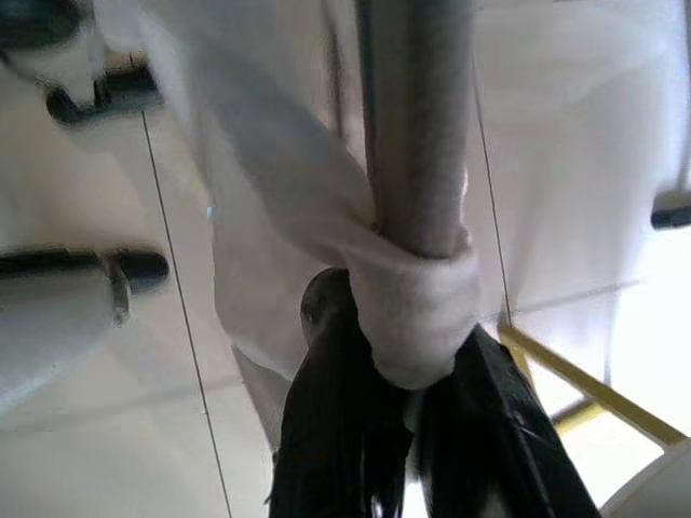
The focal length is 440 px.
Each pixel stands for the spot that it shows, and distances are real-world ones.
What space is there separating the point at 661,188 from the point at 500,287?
0.383 m

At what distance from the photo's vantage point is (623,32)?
0.818 m

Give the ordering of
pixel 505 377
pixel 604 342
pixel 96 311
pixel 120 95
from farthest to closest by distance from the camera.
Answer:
pixel 604 342 → pixel 120 95 → pixel 96 311 → pixel 505 377

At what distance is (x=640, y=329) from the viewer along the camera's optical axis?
32.37 inches

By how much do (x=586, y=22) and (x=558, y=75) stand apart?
11.5 centimetres

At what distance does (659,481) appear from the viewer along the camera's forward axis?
1.240 ft

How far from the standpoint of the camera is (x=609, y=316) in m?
0.811

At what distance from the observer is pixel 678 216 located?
0.827 m

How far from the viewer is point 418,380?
61 millimetres

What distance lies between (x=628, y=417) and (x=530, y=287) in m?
0.270

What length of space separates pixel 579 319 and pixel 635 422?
272mm

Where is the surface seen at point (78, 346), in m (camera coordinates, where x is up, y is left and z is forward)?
(-0.061, 0.173, 0.281)

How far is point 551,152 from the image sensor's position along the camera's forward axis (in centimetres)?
80.4

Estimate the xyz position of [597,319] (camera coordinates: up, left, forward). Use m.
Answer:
(-0.126, -0.479, 0.808)

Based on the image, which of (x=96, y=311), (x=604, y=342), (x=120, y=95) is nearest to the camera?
(x=96, y=311)

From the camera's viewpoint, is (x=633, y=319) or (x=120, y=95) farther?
(x=633, y=319)

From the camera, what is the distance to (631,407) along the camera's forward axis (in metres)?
0.577

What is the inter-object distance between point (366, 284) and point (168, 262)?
0.690 metres

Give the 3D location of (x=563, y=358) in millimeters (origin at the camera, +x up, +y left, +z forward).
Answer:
(-182, -379, 740)

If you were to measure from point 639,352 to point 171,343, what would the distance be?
86.3 centimetres

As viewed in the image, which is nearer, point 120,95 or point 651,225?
point 120,95

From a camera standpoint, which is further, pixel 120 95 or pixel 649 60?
pixel 649 60

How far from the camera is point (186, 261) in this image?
69.1 cm
